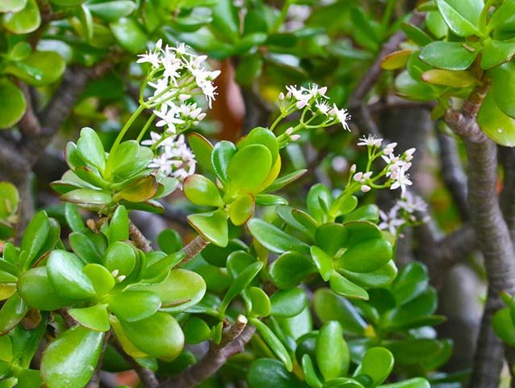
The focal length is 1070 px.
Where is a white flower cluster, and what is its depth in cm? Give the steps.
Position in the image: (177, 86)
Opposite edges: (171, 46), (184, 130)
Span in the image = sqrt((184 - 171)^2 + (130 - 46)^2) = 85 px
Real span: about 5.2 cm
Depth = focal length * real span / span in the image = 1070 * 5.2 / 85 = 65.5 cm
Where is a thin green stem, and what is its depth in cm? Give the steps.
Position in the image: (121, 137)
Opposite edges: (106, 177), (140, 105)
Span in the image = sqrt((140 - 106)^2 + (177 - 105)^2) = 80 px
Real span: about 4.7 cm
Depth = focal length * real span / span in the image = 1070 * 4.7 / 80 = 62.9 cm
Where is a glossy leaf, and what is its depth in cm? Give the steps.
Position in the image: (178, 290)
Opposite edges: (131, 288), (205, 286)
Span in the image = sqrt((205 - 131)^2 + (288 - 286)^2) = 74 px
Real span: about 4.3 cm
Depth = focal length * real span / span in the image = 1070 * 4.3 / 74 = 62.2 cm
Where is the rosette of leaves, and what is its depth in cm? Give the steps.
Position in the image: (328, 245)
Opposite edges: (249, 227), (391, 258)
Span in the image = sqrt((391 - 249)^2 + (258 - 227)^2) = 145 px
Real span: about 9.3 cm
Depth = focal length * real span / span in the image = 1070 * 9.3 / 145 = 68.6 cm
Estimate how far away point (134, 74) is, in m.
0.971
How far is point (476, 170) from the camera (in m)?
0.759
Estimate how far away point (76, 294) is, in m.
0.601
